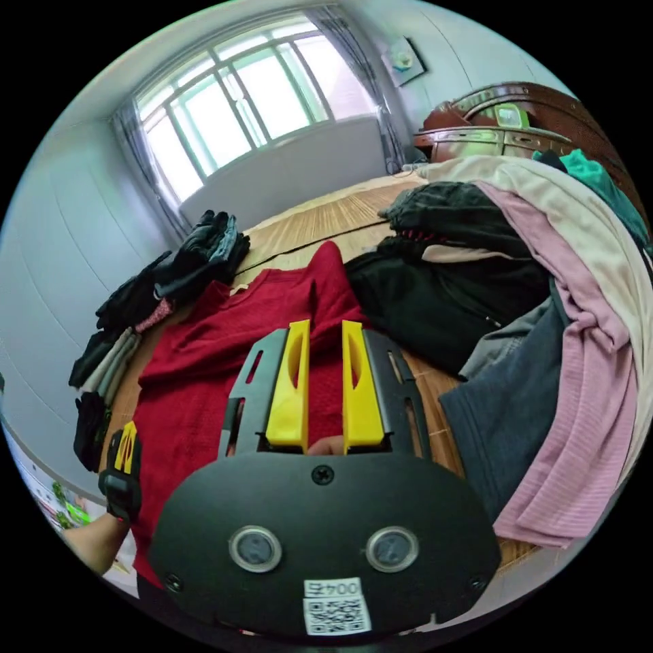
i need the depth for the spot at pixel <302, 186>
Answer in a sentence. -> In this image, the depth of the spot at pixel <302, 186> is roughly 173.1 cm.
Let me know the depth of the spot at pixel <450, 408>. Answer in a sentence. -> By my estimate, the spot at pixel <450, 408> is 17.3 cm from the camera.
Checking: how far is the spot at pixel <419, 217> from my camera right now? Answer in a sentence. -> Seen from the camera, the spot at pixel <419, 217> lies at a depth of 32.3 cm.
